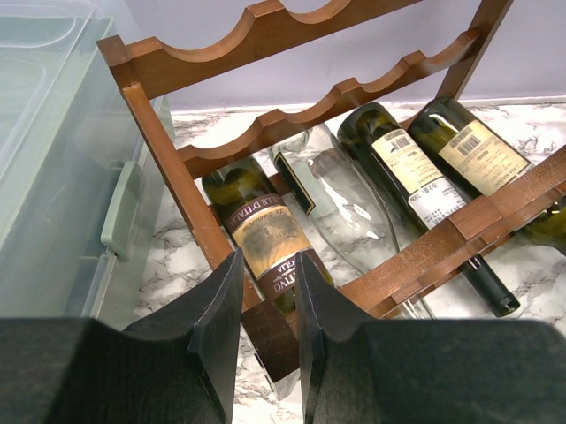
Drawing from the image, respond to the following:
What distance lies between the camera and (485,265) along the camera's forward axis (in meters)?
0.384

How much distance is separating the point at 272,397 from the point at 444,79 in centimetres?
48.1

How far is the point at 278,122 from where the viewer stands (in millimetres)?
348

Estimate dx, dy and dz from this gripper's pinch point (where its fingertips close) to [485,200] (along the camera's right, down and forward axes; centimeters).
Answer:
(10.5, -2.7, 2.0)

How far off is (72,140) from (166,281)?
0.200m

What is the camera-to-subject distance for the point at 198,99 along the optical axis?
1.818 feet

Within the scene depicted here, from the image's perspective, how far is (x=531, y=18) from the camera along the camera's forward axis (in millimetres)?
478

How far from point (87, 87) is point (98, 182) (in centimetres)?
8.4

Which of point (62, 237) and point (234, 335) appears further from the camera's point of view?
point (62, 237)

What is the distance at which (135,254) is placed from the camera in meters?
0.377

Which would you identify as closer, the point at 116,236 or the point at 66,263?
the point at 66,263

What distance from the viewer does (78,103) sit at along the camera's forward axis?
28.9cm

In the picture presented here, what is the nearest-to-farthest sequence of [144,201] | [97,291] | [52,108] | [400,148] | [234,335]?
[234,335] → [52,108] → [97,291] → [144,201] → [400,148]

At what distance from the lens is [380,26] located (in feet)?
1.548

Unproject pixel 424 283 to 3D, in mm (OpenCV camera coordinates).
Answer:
(70, 34, 175)

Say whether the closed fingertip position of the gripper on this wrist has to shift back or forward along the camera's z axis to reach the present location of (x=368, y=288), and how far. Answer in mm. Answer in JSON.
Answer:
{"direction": "forward", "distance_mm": 19}

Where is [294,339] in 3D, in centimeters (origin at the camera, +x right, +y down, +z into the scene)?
(0.3, 4.6, 13.0)

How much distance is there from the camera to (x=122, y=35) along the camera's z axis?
356 millimetres

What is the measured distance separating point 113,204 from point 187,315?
0.881 ft

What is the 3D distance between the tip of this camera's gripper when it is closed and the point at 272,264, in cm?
19.9

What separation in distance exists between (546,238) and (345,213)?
22.9cm

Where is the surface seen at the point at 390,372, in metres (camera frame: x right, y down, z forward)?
(0.009, 0.014, 0.031)

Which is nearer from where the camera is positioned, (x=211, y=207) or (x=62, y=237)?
(x=62, y=237)

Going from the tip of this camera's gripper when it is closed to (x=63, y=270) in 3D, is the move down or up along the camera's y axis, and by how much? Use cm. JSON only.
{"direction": "down", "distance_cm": 2.5}

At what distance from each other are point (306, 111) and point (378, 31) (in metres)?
0.206

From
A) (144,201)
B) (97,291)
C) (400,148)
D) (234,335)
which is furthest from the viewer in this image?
(400,148)

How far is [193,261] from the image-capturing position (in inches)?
17.03
